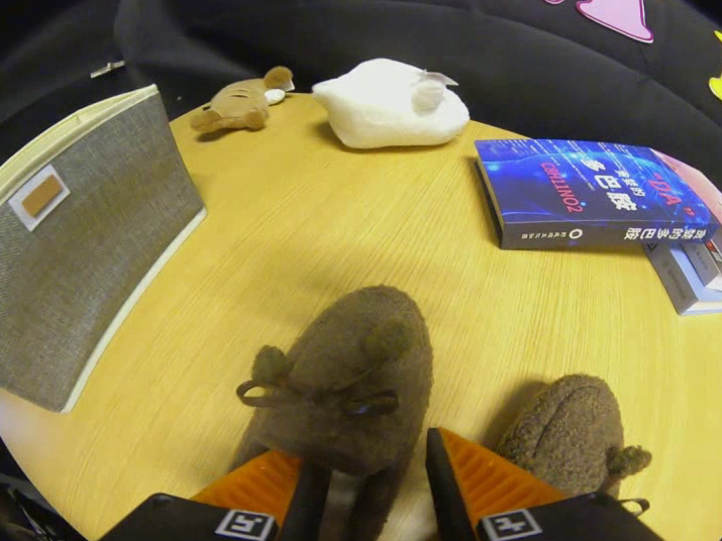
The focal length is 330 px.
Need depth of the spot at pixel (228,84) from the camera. 70.0 cm
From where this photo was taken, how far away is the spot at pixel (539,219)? 25.8 cm
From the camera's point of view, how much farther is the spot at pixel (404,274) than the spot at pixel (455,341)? 4.3 cm
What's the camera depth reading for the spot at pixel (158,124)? 21.3 cm
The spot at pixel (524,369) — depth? 21.2 cm
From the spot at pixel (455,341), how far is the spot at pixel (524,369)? 5.8 cm
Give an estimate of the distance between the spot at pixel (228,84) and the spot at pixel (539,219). 85.7 cm
